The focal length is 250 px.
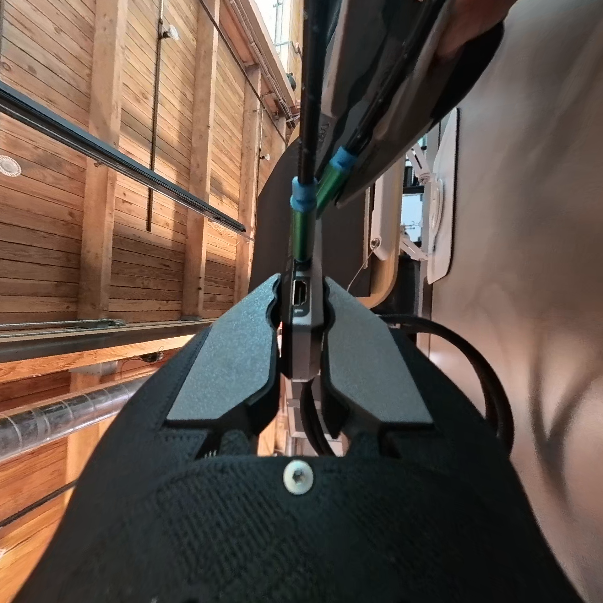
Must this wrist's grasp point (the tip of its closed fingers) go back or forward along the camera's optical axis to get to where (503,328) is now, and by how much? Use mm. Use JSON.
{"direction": "forward", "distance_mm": 25}

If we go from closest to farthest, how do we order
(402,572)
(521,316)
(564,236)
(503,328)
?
(402,572) → (564,236) → (521,316) → (503,328)

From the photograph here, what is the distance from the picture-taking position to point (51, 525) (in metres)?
2.194

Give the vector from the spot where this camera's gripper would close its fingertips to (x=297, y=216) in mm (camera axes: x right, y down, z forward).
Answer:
(-1, -19, -52)

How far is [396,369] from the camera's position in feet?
0.255

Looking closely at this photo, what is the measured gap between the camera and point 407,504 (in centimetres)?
4.6

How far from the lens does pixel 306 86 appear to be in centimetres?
6.9

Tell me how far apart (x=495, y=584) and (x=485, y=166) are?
0.285m

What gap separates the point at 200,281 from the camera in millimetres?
3388

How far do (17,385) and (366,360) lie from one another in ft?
9.629

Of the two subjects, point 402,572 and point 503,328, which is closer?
point 402,572

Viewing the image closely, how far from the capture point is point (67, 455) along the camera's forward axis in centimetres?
228.0

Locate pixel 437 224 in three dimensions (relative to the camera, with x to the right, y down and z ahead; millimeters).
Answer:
(205, -116, 382)

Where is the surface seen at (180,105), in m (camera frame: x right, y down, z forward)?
(-1.569, -2.537, 3.278)

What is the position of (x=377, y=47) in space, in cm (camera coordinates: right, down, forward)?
(3.7, -12.4, 12.4)

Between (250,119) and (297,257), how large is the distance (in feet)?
18.700

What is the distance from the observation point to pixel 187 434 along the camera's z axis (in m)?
0.061

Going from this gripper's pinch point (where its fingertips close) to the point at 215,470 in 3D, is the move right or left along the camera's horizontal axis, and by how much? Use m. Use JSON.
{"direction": "left", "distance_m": 0.017}

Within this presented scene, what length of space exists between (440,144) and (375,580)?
1.703 feet

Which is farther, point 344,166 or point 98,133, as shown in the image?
point 98,133

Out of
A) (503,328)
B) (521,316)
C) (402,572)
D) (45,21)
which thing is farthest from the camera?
(45,21)

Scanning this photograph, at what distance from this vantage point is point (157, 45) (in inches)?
114.25

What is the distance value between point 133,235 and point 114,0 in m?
2.035

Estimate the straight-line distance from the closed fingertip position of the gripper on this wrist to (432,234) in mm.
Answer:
347

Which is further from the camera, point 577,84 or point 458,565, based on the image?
point 577,84

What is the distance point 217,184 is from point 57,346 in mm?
3249

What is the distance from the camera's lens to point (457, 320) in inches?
11.38
